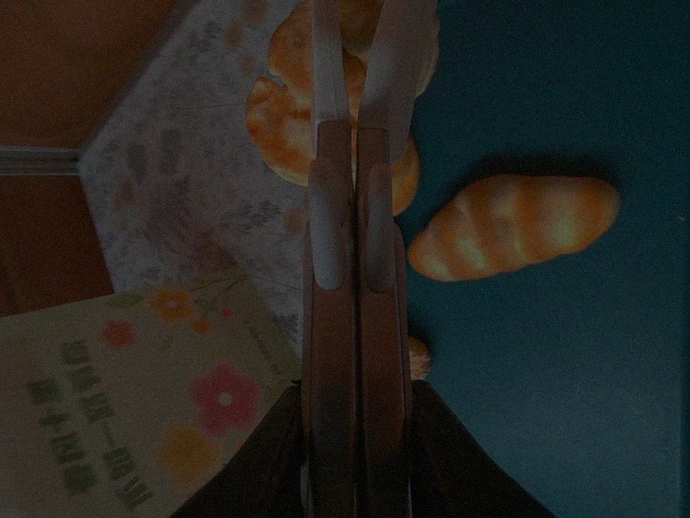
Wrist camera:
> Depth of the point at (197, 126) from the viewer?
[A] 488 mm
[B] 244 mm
[A]
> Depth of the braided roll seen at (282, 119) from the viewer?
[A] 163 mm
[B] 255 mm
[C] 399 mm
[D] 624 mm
[A]
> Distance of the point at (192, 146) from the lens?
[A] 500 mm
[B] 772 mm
[A]
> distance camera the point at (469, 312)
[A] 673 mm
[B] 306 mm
[B]
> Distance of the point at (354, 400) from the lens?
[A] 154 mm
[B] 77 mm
[B]
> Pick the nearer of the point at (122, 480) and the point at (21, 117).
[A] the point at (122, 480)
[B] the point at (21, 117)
[A]
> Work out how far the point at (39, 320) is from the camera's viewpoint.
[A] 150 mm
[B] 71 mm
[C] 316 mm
[C]
